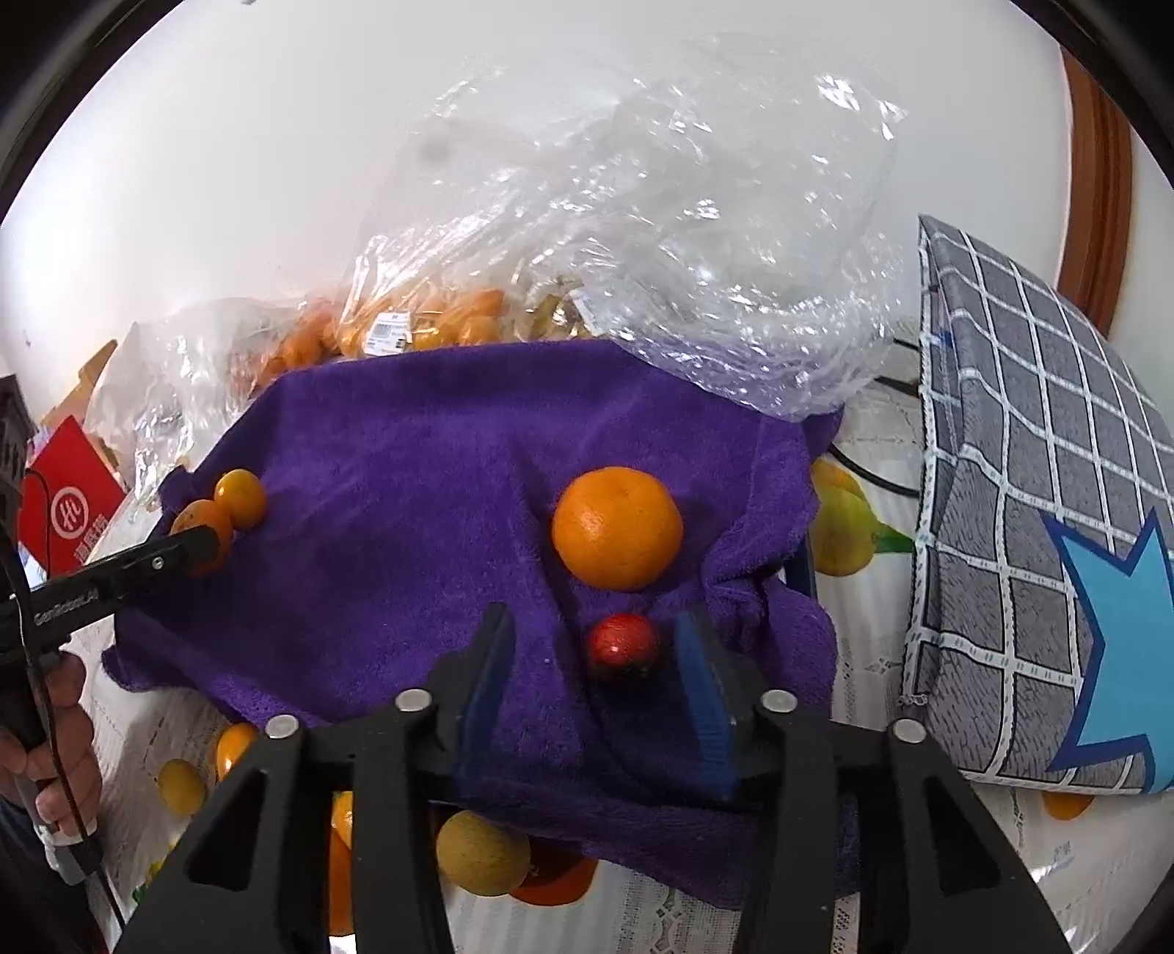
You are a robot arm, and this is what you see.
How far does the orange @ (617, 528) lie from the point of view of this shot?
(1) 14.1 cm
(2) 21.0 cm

1

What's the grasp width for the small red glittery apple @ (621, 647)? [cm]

2.2 cm

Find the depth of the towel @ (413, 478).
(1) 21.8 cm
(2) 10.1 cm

1

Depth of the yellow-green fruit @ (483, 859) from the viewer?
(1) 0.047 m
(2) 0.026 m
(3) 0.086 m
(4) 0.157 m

3

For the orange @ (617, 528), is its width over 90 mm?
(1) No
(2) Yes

1

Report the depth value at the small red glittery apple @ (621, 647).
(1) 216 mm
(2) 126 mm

2

